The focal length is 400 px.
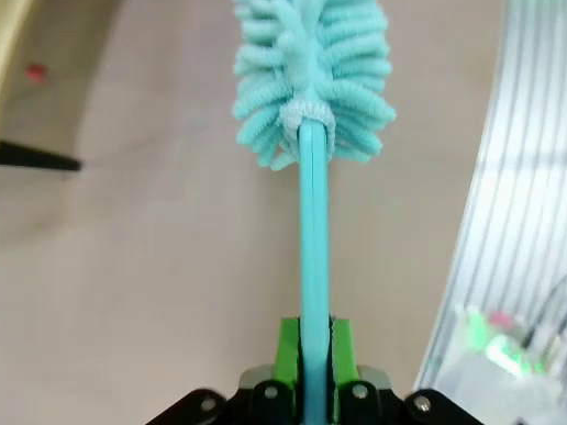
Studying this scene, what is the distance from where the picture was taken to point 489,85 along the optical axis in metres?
0.374

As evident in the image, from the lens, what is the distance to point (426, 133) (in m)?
0.377

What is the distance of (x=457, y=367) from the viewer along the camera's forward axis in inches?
20.15

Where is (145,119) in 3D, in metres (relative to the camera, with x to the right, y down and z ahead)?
(-0.137, -0.093, 0.374)

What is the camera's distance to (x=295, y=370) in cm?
11.5

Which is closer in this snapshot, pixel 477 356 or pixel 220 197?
pixel 220 197

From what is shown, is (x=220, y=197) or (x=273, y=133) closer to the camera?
(x=273, y=133)

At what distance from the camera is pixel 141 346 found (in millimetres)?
382

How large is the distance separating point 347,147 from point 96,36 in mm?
353

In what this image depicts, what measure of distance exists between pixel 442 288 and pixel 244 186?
0.738 ft

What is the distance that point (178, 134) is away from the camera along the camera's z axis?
1.230 ft

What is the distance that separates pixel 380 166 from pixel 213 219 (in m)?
0.169

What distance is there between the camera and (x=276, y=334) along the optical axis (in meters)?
0.382

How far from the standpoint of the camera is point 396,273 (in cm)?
38.2

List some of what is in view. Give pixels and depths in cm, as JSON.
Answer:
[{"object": "duster", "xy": [311, 58], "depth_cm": 13.4}]

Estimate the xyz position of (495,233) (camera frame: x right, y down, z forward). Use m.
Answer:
(0.306, 0.028, 0.522)

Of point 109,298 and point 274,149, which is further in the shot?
point 109,298
